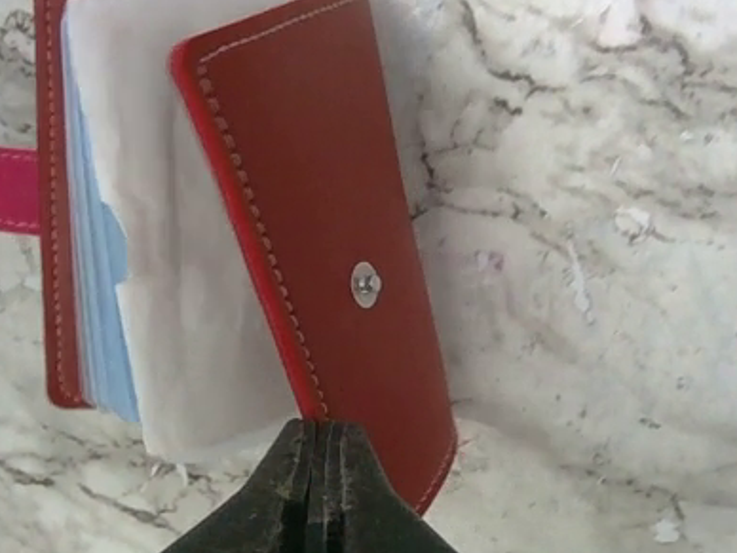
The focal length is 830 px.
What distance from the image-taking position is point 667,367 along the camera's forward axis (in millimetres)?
186

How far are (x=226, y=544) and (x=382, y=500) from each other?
2.2 centimetres

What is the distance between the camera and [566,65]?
186 millimetres

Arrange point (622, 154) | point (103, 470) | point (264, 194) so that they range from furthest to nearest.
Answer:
1. point (103, 470)
2. point (622, 154)
3. point (264, 194)

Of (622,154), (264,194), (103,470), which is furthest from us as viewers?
(103,470)

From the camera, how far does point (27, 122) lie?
239 millimetres

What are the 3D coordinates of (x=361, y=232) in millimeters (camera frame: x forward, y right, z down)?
(168, -1, -9)

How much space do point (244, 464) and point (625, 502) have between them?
10.3cm

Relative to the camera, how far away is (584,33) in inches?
7.23

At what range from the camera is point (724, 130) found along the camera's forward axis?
6.94 inches

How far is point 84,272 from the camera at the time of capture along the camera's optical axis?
163mm

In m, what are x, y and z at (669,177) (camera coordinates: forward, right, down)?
(0.181, 0.065, -0.021)

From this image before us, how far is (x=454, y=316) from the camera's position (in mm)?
203

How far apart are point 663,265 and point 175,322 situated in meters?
0.11

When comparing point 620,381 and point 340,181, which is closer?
point 340,181

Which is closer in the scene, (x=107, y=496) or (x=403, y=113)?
(x=403, y=113)

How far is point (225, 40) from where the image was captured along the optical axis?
14.0 cm

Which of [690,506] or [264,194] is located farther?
[690,506]

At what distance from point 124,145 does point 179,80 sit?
0.068ft

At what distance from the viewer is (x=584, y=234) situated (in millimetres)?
189

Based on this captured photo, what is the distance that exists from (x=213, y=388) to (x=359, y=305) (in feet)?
0.11

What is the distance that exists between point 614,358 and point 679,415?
19 mm

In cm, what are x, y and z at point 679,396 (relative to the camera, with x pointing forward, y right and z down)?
(18.6, 7.1, 2.7)
